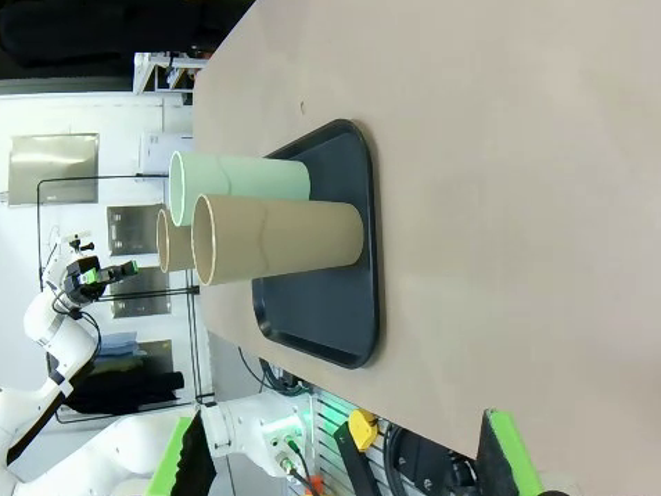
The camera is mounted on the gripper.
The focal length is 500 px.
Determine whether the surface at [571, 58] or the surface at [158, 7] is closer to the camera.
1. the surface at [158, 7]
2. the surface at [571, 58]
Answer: 2.
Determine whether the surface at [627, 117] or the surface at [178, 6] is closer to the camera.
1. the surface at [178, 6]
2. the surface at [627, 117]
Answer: 2.
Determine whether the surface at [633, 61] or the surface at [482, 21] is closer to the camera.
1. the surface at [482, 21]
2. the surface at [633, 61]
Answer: 2.
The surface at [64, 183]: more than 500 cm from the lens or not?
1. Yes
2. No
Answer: 2.
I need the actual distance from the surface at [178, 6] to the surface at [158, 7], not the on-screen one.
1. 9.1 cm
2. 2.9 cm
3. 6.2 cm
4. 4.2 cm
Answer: 1.
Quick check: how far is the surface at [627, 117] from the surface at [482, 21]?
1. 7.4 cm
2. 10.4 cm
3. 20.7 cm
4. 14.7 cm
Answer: 4.
